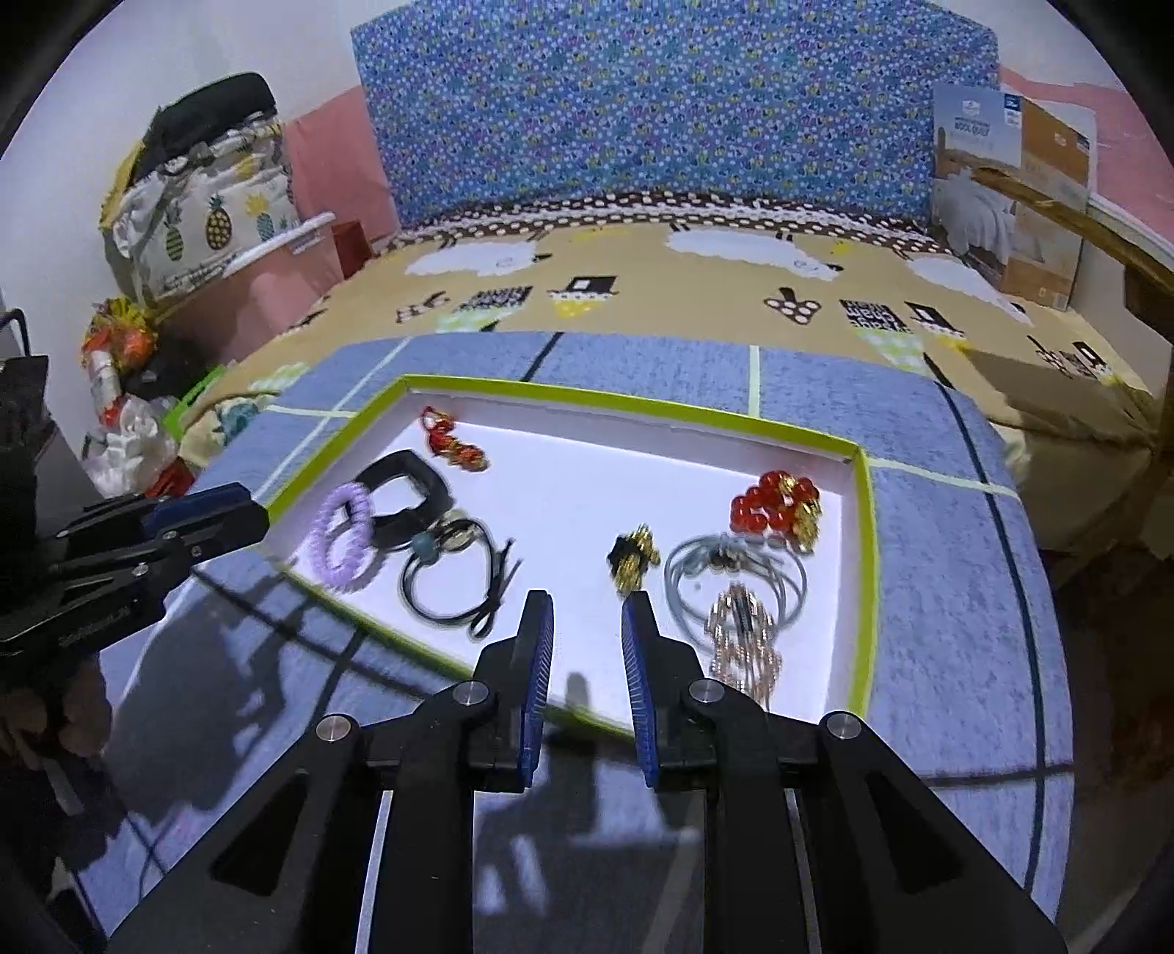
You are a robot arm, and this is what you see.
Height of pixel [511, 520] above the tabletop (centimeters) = 0.0
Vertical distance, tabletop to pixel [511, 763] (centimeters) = 8.7
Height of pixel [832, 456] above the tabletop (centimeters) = 2.1
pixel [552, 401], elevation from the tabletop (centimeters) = 2.2
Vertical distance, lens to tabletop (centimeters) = 16.1
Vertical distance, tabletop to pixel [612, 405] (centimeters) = 2.4
